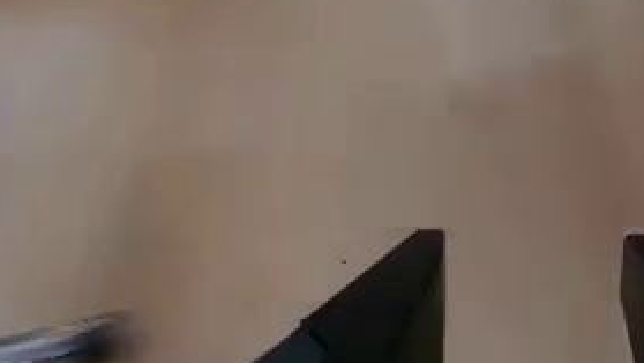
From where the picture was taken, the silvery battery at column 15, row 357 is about 0.19 metres away.
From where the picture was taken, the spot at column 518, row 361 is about 0.17 metres away.
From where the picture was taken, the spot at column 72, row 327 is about 0.20 metres away.
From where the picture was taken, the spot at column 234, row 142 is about 0.23 metres away.
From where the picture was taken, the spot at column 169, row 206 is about 0.22 metres away.
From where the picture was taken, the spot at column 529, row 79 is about 0.22 metres away.
